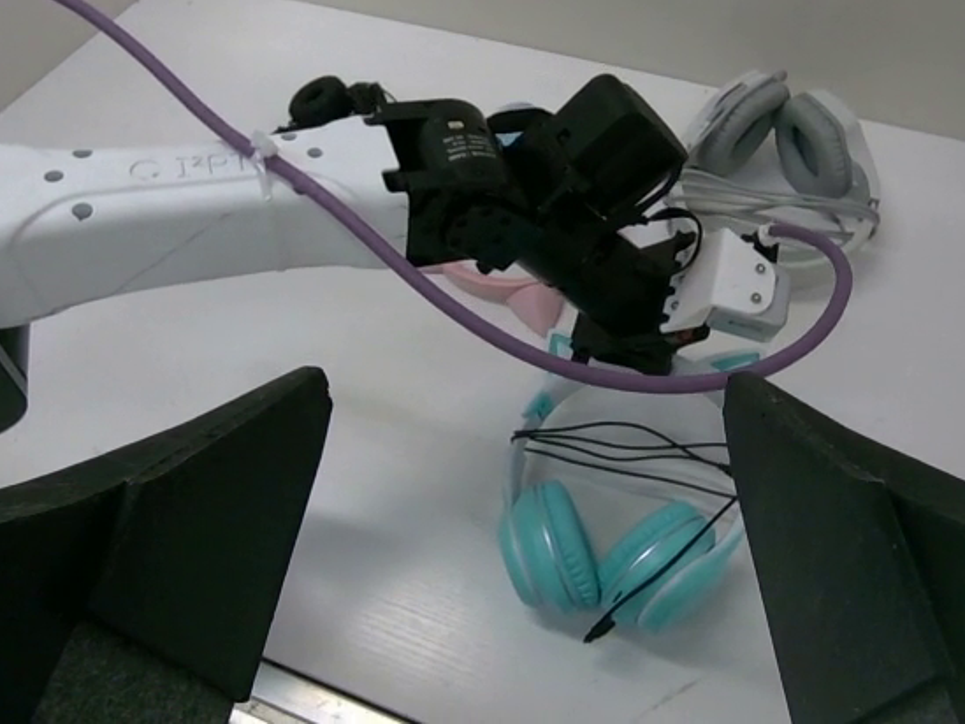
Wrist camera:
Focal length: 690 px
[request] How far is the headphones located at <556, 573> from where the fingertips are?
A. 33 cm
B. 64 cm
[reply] A. 33 cm
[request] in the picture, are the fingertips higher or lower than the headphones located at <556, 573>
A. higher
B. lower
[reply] A. higher
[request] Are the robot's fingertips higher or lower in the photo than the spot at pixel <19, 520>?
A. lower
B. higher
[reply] B. higher
